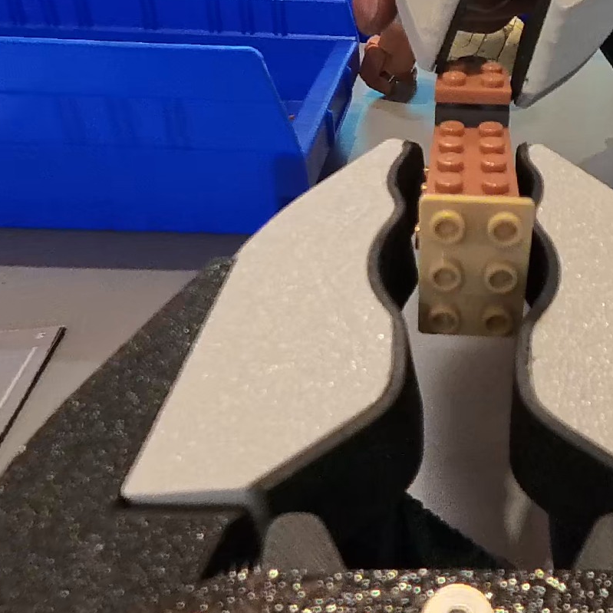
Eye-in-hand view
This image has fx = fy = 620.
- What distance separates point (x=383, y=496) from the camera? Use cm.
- 8.0 cm
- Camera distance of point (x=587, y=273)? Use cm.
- 8.3 cm
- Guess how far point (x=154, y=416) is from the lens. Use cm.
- 7.9 cm
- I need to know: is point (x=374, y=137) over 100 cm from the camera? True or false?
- false
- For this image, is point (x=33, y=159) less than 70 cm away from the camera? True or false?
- true
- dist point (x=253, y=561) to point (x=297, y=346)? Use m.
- 0.024 m
